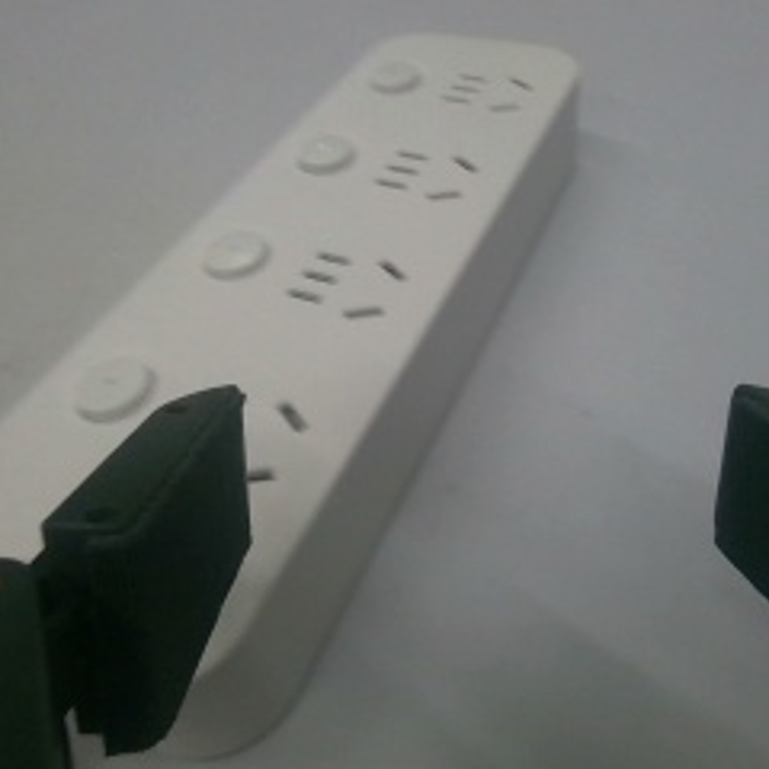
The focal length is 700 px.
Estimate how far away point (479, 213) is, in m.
0.157
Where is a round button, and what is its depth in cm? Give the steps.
Location: (110, 392)
Opposite edges: (84, 418), (139, 363)
Apparent span = sqrt((139 - 84)^2 + (418 - 363)^2) = 78 px
Physical span: about 1.4 cm
Distance = focal length * physical span / apparent span = 700 * 1.4 / 78 = 12.6 cm
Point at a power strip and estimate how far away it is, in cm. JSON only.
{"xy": [325, 296], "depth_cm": 14.5}
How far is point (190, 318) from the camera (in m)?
0.145
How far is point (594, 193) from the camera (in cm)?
21.1
